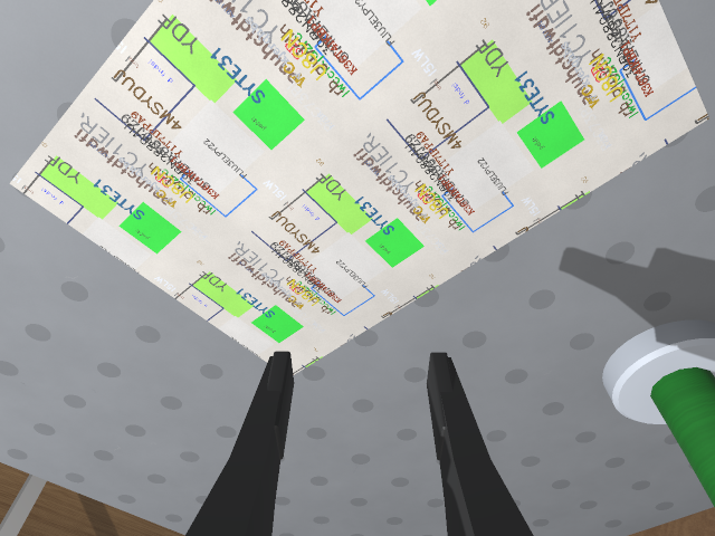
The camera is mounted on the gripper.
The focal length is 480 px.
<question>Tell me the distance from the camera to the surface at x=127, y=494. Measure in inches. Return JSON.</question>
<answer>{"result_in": 17.9}</answer>
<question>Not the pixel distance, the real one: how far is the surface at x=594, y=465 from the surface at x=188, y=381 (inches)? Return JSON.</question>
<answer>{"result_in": 14.0}</answer>
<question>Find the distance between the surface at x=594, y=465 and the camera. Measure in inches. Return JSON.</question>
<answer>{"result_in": 16.6}</answer>
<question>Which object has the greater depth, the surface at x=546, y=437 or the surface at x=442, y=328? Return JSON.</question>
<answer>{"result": "surface at x=546, y=437"}</answer>
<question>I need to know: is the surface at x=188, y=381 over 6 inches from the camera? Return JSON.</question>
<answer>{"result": true}</answer>
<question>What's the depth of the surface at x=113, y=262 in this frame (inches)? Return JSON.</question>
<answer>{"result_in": 11.4}</answer>
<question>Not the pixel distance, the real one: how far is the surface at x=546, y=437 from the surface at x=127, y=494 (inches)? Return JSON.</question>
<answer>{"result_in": 15.3}</answer>
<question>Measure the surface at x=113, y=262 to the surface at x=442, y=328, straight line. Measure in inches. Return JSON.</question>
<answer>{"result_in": 8.4}</answer>
